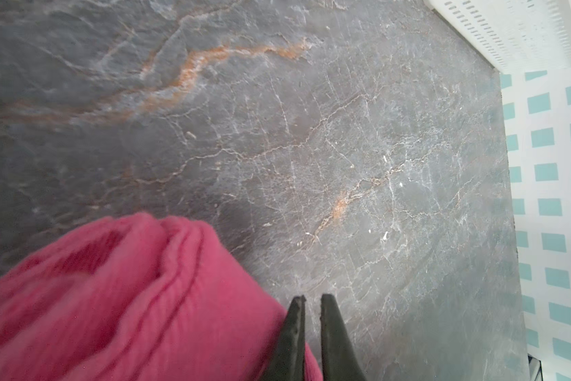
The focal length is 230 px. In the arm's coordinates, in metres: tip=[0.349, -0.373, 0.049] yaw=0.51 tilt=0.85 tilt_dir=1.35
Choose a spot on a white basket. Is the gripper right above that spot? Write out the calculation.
White basket: at (515, 21)
Where the gripper would land: (271, 287)
Gap right in the picture ≈ 0.267 m
Gap up in the picture ≈ 0.237 m
Picture right, in the arm's axes = (cos(yaw), sin(yaw)) = (cos(0.51), sin(0.51)) = (0.873, 0.488)
Picture up, in the arm's axes = (-sin(yaw), cos(yaw)) = (-0.488, 0.873)
Move = gap right · picture right + gap up · picture up = 0.267 · (0.873, 0.488) + 0.237 · (-0.488, 0.873) = (0.117, 0.337) m
New position = tip + move = (0.349, -0.373) + (0.117, 0.337) = (0.466, -0.036) m
Length of the move = √(0.117² + 0.337²) = 0.357 m
Lined up (within 0.02 m)? 0.357 ≥ 0.02, so no
